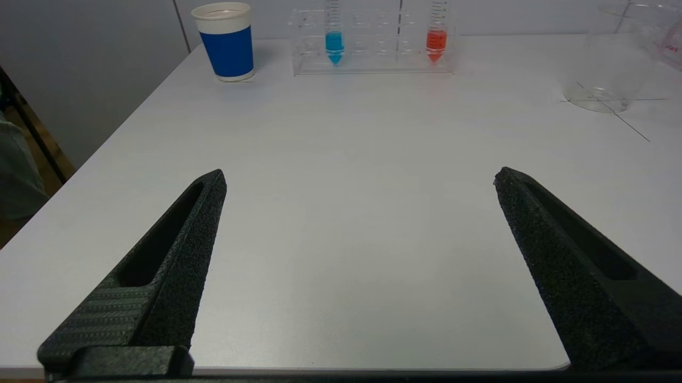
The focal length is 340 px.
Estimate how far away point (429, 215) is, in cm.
29.1
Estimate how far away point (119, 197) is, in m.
0.32
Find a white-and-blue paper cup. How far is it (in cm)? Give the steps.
Pixel: (224, 17)
Edge pixels: (204, 43), (251, 40)
Span in pixels = sqrt((251 - 204)**2 + (43 - 40)**2) = 47 px
True span ~ 6.3 cm
Distance from the camera = focal length * true span / span in pixels = 340 * 6.3 / 47 = 45.6 cm
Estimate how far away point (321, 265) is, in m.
0.26
